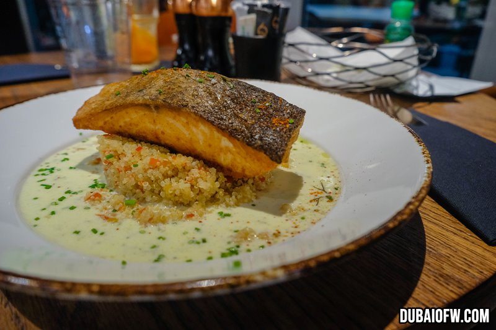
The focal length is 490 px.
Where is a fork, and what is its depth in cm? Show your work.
Position in the image: (394, 109)
Edge pixels: (369, 95), (426, 124)
Span in the image = sqrt((426 - 369)**2 + (124 - 95)**2) = 64 px
Real span ~ 6.3 cm
Depth = focal length * real span / span in the image = 490 * 6.3 / 64 = 48.2 cm
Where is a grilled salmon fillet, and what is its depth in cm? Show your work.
Position in the image: (199, 118)
Edge pixels: (85, 101), (296, 135)
Span in the image = sqrt((296 - 85)**2 + (135 - 101)**2) = 214 px
Real span ~ 14.1 cm
Depth = focal length * real span / span in the image = 490 * 14.1 / 214 = 32.3 cm
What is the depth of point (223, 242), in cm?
27.5
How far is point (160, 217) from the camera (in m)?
0.294
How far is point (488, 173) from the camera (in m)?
0.335
